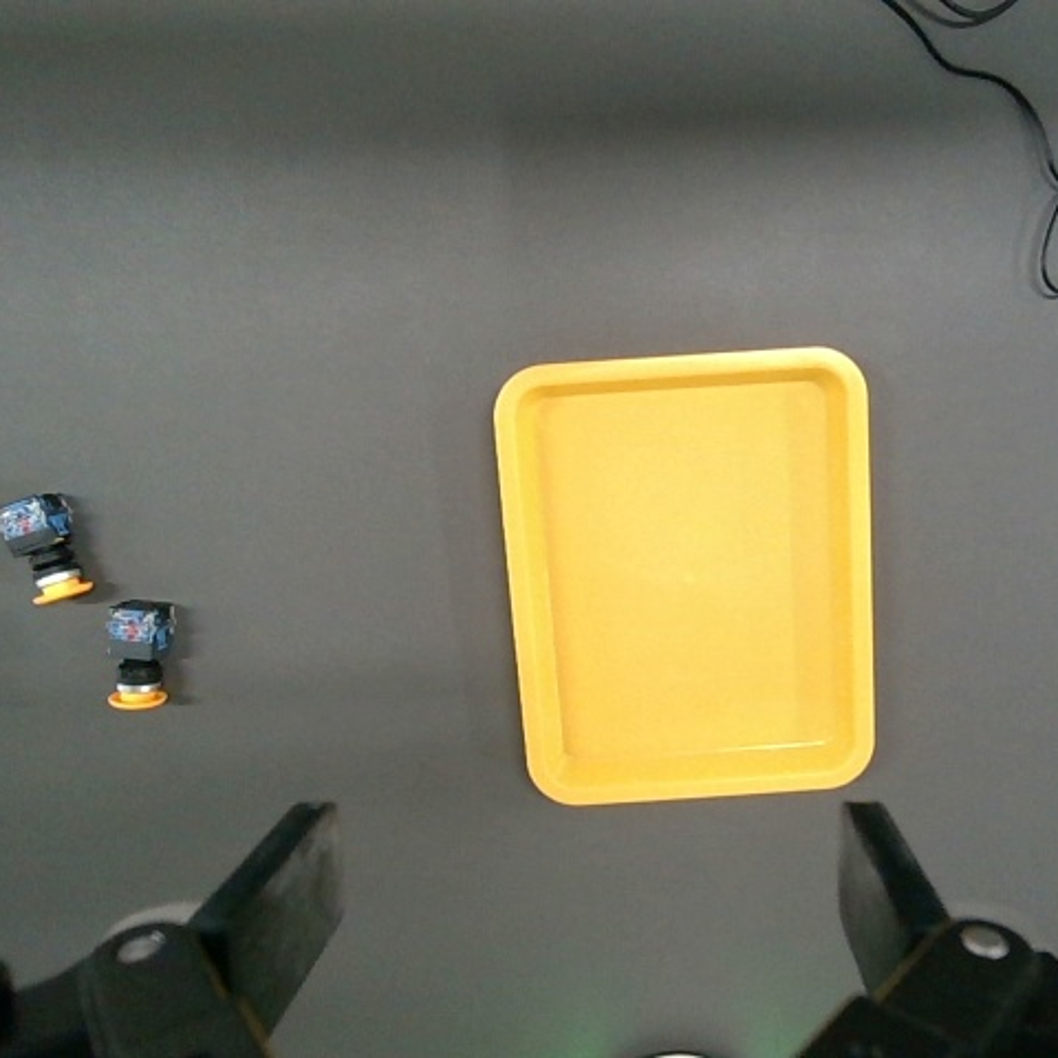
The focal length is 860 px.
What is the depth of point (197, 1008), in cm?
8.8
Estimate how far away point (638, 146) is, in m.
0.607
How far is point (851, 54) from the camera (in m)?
0.596
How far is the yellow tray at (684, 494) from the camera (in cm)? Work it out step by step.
True size ≈ 33.4 cm
Edges: (677, 358), (706, 793)
Size in pixels = √((706 − 677)² + (793 − 358)²) = 436 px
Depth = focal length × true size / size in pixels = 860 × 33.4 / 436 = 65.9 cm
